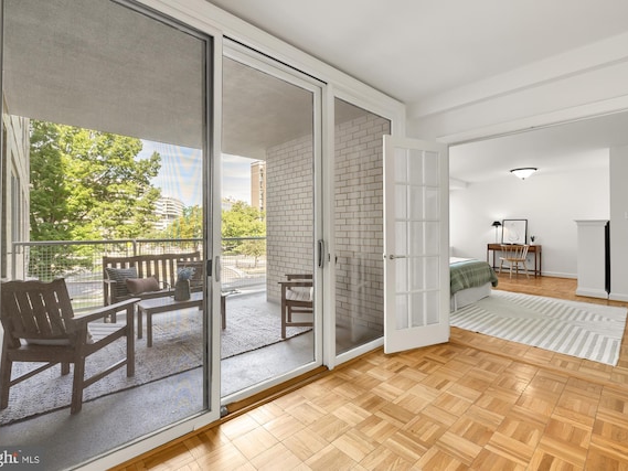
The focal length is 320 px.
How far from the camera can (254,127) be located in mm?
2635

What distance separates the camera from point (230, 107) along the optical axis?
2.49 m

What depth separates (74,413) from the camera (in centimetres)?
149

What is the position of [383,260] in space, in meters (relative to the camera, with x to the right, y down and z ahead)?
(0.66, 0.24, 3.01)

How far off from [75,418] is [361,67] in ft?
9.64

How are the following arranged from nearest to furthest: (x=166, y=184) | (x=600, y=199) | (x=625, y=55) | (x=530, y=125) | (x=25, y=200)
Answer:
(x=25, y=200) → (x=166, y=184) → (x=625, y=55) → (x=530, y=125) → (x=600, y=199)

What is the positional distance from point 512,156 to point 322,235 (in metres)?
4.86

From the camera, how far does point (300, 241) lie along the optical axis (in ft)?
8.71

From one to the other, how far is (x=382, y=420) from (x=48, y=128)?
7.50ft

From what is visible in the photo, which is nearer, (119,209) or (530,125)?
(119,209)

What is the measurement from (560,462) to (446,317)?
166 cm

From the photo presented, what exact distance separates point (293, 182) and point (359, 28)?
1185 mm

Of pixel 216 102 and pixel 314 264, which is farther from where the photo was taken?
pixel 314 264

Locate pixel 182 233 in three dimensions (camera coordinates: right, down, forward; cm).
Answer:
(-74, -1, 183)

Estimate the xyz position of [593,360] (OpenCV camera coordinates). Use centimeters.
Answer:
(244, 109, 273)

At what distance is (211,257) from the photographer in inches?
76.2

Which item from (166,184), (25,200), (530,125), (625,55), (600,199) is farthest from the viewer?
(600,199)

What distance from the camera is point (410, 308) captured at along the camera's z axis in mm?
3030

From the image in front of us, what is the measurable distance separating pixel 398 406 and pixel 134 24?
8.80 ft

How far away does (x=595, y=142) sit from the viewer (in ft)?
15.9

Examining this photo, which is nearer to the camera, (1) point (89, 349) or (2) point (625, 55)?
(1) point (89, 349)

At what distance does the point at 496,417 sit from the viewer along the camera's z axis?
76.1 inches

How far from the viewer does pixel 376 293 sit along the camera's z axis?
10.1 ft
